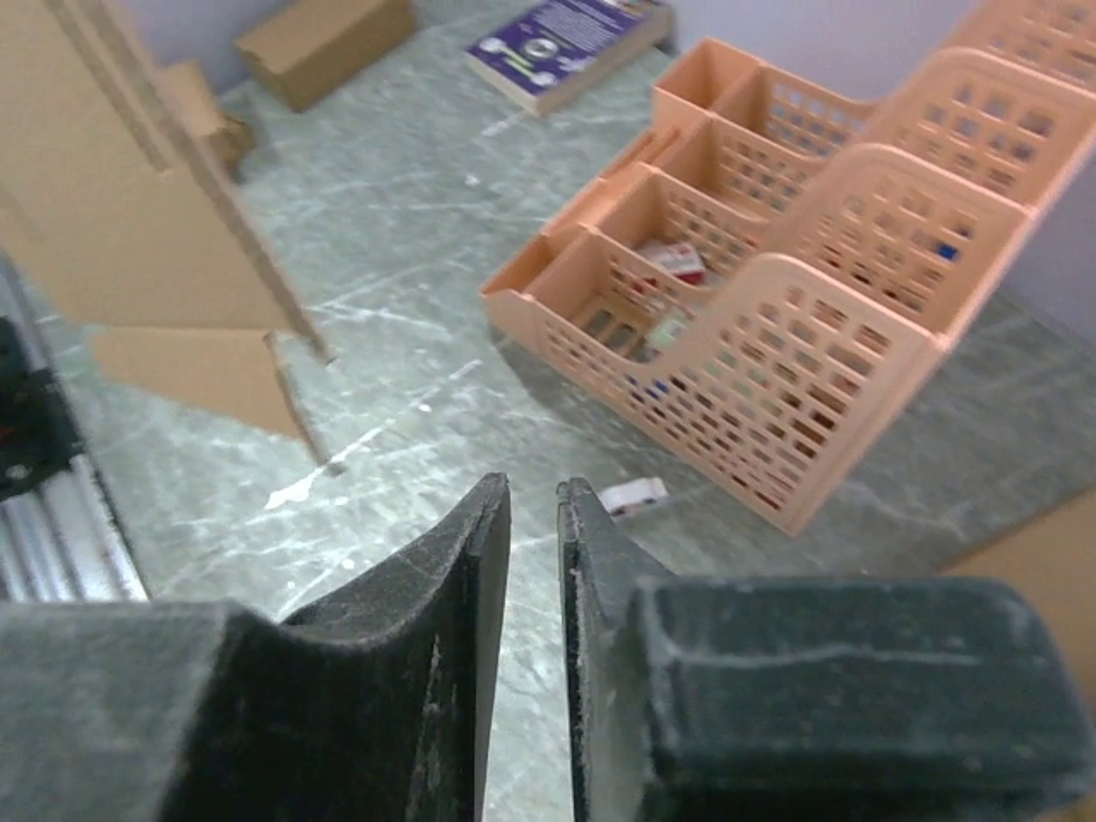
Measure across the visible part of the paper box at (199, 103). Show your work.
Real size ≈ 12.4 cm
Edge pixels: (169, 67), (242, 156)
Apparent size = √((242 - 169)² + (156 - 67)²) = 115 px
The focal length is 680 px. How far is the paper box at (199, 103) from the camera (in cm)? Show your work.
Distance from the camera = focal length · real size / apparent size = 680 · 12.4 / 115 = 73.3 cm
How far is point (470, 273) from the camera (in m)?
0.638
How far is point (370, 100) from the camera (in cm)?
76.0
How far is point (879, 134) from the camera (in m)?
0.393
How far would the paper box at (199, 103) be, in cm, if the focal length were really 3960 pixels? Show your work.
Distance from the camera = focal length · real size / apparent size = 3960 · 12.4 / 115 = 427.0 cm
